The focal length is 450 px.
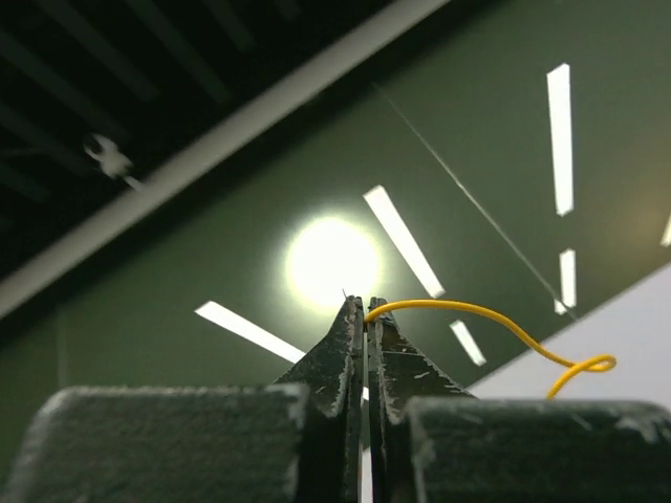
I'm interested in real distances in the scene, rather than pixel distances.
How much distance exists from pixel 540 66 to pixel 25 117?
106.6cm

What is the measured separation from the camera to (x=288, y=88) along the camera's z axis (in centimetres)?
102.6

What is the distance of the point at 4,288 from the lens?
112.2 centimetres

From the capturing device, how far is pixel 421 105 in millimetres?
939

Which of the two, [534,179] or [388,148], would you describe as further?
[388,148]

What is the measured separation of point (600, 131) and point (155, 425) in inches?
36.29

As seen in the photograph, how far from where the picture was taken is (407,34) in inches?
40.03

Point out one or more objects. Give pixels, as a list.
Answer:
- lifted yellow wire (488,315)

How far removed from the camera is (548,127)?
819 mm

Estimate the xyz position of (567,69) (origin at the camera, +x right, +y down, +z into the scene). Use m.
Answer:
(0.450, -0.353, 0.841)

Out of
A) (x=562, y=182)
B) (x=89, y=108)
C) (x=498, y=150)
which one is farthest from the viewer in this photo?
(x=89, y=108)

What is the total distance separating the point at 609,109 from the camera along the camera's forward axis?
78.5 centimetres

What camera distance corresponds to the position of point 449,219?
32.62 inches

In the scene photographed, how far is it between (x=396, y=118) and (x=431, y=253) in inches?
12.02

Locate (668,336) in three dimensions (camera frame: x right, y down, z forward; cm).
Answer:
(46.5, 12.0, 59.5)

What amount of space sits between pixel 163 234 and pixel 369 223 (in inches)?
18.48

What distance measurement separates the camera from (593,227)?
73.2 cm
